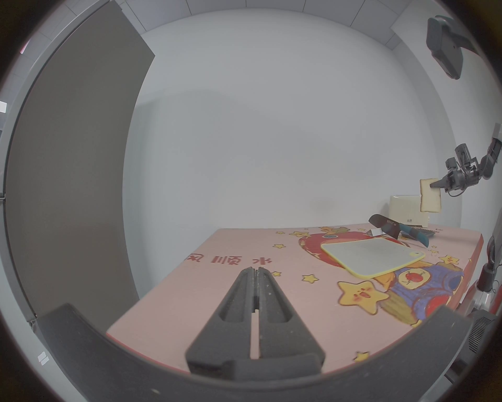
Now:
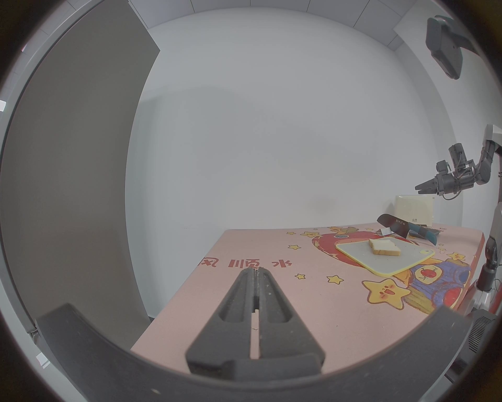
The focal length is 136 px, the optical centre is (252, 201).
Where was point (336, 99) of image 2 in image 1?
[329, 99]
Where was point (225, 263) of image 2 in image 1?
[209, 259]
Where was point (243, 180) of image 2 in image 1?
[234, 181]
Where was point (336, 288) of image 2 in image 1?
[309, 287]
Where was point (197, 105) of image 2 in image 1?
[191, 108]
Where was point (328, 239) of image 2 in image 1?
[316, 239]
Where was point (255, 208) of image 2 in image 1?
[246, 208]
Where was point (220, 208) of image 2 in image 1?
[213, 208]
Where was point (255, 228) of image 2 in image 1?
[246, 228]
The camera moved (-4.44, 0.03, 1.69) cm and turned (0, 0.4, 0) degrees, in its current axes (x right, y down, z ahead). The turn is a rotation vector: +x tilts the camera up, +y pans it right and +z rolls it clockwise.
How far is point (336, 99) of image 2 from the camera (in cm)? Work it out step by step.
In image 1: (329, 99)
Lens distortion: too large to triangulate
Depth by eye ≈ 59.5 cm
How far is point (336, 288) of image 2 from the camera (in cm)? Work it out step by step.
In image 1: (309, 287)
Lens distortion: too large to triangulate
Depth by eye ≈ 17.2 cm
